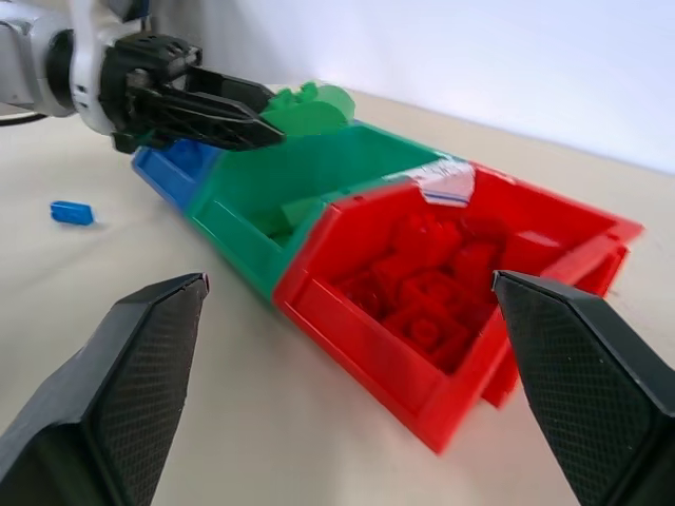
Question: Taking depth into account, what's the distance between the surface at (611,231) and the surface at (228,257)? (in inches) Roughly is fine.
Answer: 9

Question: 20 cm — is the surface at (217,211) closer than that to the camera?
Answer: No.

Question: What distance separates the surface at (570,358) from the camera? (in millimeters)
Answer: 72

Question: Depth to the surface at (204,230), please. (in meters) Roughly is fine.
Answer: 0.29

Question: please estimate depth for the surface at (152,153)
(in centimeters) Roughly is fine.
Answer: 37

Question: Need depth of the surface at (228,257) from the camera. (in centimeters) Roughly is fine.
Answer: 27

